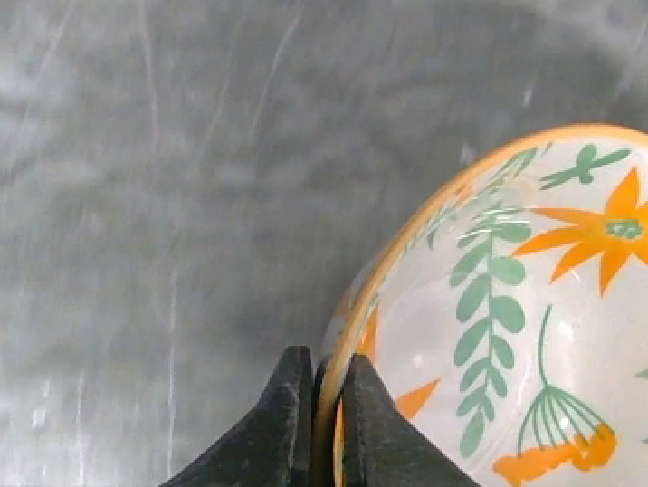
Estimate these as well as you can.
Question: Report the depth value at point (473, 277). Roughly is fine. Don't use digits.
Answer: Eighteen centimetres

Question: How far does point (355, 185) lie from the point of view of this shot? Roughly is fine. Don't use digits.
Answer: Nineteen centimetres

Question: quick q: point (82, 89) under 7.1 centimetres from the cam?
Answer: No

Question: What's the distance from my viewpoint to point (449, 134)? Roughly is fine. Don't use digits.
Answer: Nineteen centimetres

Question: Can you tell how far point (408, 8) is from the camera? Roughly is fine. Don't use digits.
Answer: Eighteen centimetres

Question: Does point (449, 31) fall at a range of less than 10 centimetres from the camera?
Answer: No

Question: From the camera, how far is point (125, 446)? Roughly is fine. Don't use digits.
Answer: Eighteen centimetres

